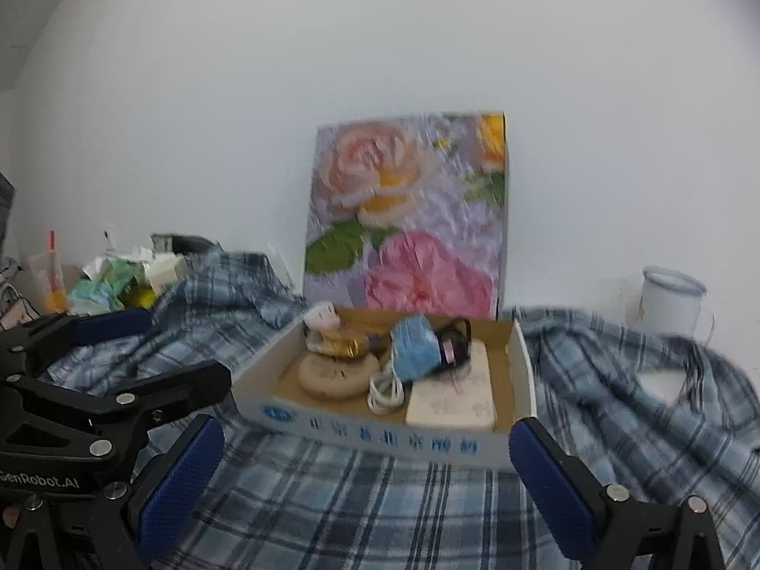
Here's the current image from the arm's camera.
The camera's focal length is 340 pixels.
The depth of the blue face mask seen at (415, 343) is 0.303 m.
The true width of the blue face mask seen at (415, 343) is 0.043 m.
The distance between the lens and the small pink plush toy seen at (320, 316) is 0.382 m.
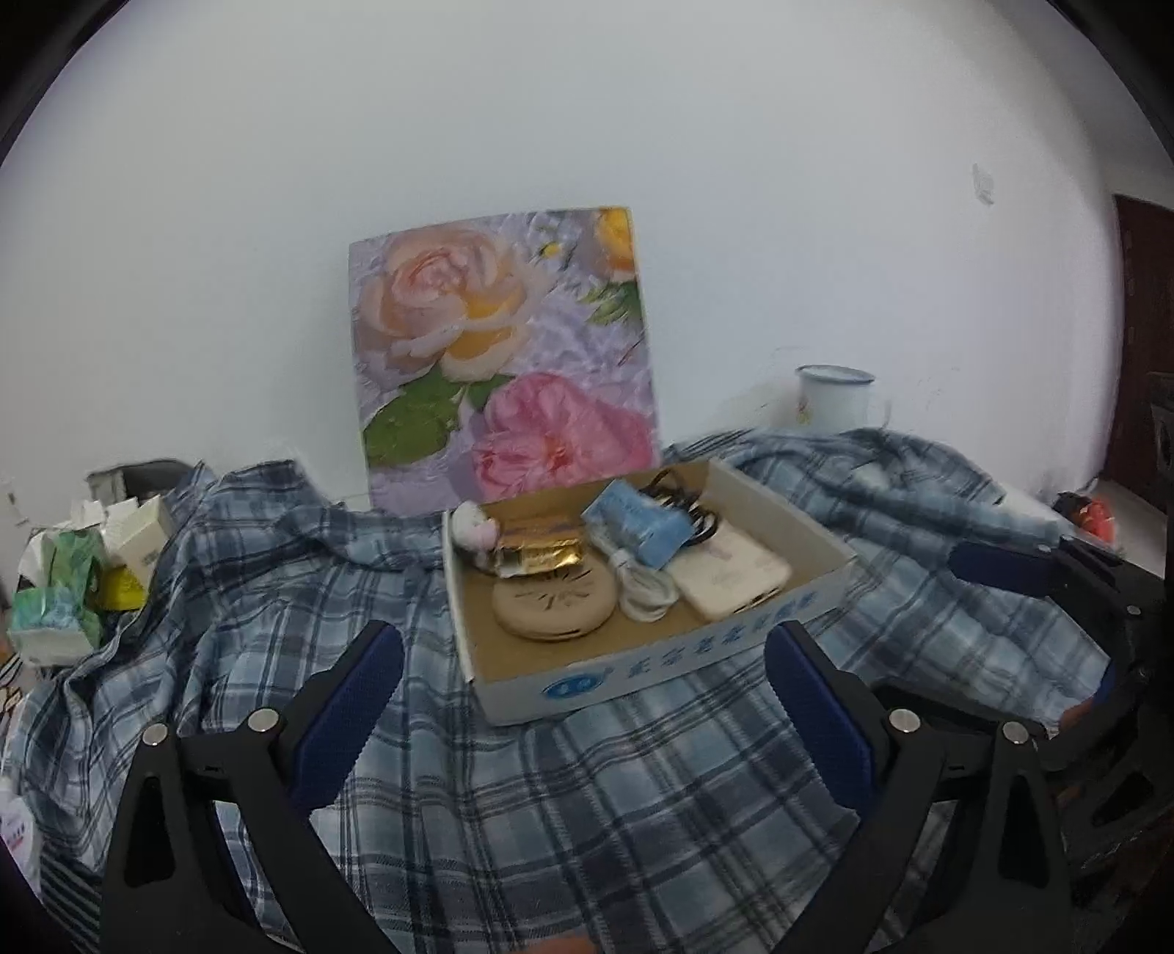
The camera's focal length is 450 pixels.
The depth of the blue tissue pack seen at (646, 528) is 0.293 m.
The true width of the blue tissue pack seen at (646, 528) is 0.038 m.
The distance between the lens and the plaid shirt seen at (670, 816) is 0.157 m.
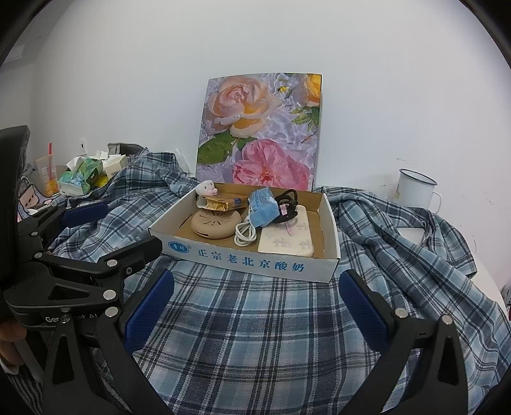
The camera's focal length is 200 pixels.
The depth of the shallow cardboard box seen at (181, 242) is 0.226 m.
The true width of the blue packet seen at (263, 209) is 0.042 m.
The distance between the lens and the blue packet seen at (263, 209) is 0.279 m.
